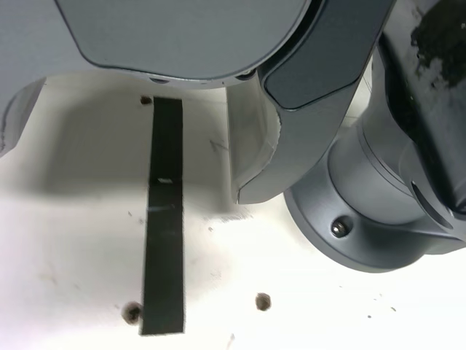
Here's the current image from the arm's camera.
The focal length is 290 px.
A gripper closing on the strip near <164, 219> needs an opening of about 1.9 centimetres.
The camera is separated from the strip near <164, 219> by 15.8 centimetres.
